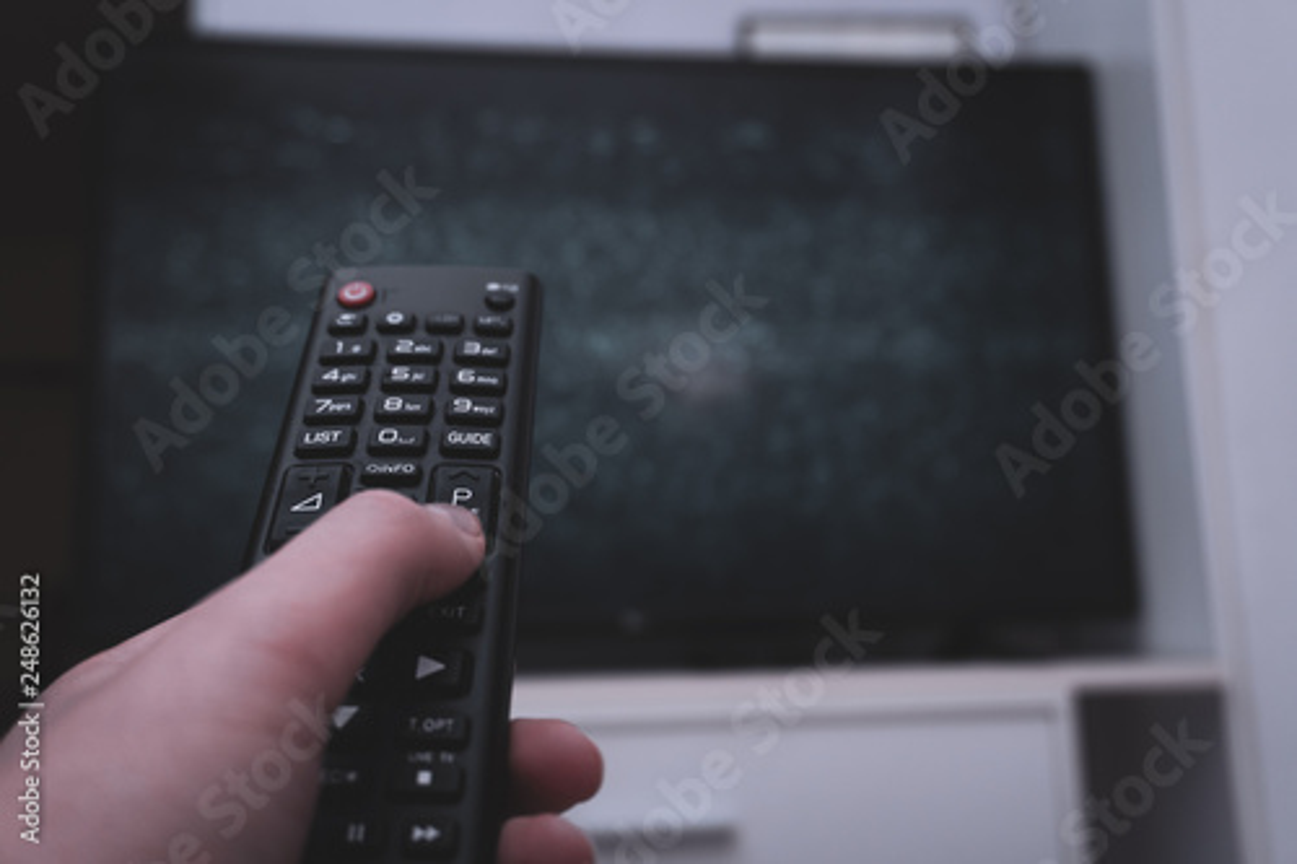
(1) The black remote control near x=416, y=439 — how wide is it in reality?
Solution: around 4.7 centimeters
(2) How far from the camera would you say the black remote control near x=416, y=439 is?
Solution: around 23.0 centimeters
